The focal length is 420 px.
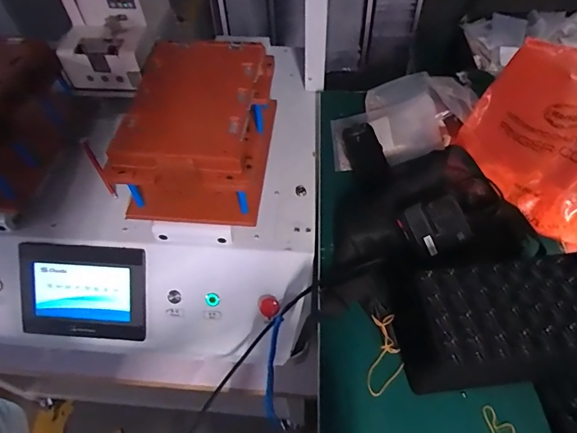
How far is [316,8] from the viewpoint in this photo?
0.70 meters

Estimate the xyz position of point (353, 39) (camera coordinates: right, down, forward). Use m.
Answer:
(0.246, -0.665, 1.574)

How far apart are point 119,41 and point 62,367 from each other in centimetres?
55.1

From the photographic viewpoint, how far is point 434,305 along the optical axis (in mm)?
430

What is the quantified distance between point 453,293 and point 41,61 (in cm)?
70.3

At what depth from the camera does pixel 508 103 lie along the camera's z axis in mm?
585

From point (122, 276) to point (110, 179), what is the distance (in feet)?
0.56

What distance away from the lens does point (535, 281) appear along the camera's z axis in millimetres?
445

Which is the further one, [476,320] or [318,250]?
[318,250]

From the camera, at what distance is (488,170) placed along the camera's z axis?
0.66 meters

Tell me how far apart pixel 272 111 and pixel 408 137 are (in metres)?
0.23

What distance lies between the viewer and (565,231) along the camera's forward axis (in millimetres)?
575

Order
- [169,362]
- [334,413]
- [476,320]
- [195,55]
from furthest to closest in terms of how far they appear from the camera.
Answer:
1. [169,362]
2. [195,55]
3. [334,413]
4. [476,320]

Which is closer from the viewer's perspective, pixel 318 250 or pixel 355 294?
pixel 355 294

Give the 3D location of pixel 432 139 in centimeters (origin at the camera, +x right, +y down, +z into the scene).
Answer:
(23.0, -12.2, 67.0)

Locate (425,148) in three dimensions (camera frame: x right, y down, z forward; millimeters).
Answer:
(219, -108, 670)

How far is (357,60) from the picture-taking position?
1.56 metres

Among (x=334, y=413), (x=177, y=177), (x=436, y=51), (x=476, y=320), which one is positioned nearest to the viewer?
(x=476, y=320)

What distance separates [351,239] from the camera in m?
0.58

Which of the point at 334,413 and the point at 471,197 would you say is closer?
the point at 334,413

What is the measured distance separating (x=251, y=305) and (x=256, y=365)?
0.12 m

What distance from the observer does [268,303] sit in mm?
620

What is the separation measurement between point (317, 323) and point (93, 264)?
1.164 ft
